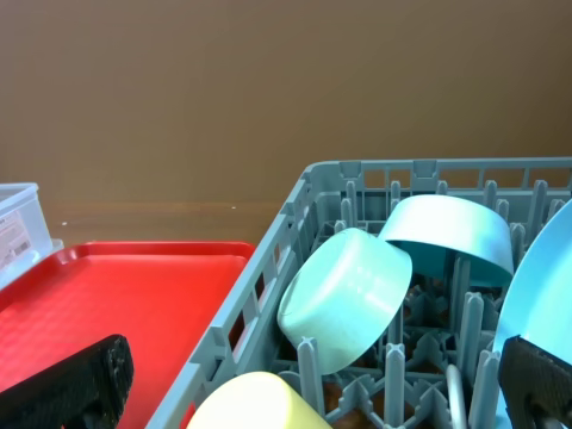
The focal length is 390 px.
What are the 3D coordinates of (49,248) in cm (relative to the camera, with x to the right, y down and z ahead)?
(-32.9, 4.7, 56.3)

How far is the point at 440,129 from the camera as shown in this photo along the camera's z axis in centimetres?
55.7

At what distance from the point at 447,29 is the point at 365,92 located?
0.448ft

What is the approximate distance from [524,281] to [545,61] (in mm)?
414

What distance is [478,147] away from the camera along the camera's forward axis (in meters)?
0.555

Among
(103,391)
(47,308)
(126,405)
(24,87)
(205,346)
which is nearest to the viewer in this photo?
(103,391)

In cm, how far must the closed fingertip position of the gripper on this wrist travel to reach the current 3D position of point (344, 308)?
16.5

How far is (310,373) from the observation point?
233 millimetres

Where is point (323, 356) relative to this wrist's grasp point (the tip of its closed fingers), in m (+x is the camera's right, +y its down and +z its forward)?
(0.018, 0.061, 0.163)

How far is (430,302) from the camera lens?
34.6 cm

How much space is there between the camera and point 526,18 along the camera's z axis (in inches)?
18.76

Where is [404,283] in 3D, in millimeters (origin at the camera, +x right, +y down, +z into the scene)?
(83, 48, 265)

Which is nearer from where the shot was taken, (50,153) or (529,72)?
(529,72)

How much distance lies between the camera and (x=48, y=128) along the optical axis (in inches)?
28.22

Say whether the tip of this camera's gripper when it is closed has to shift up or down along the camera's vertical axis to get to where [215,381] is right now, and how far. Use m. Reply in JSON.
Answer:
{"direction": "down", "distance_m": 0.063}

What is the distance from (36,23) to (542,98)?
2.553ft

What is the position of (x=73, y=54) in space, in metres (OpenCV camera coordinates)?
(-0.343, -0.260, 0.648)

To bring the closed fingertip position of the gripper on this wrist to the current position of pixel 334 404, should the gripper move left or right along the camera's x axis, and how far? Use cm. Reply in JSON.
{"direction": "right", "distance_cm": 2.8}

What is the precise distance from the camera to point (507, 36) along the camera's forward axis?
0.490m

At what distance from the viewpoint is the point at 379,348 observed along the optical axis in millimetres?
294

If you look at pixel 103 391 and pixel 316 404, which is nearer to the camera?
pixel 103 391

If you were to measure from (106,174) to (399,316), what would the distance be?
624mm

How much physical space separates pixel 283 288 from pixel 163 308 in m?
0.156

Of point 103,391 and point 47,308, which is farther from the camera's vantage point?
point 47,308

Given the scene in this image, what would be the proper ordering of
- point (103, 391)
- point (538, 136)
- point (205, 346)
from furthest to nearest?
point (538, 136)
point (205, 346)
point (103, 391)

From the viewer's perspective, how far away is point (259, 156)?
0.643 meters

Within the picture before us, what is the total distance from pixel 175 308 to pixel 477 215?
1.039 feet
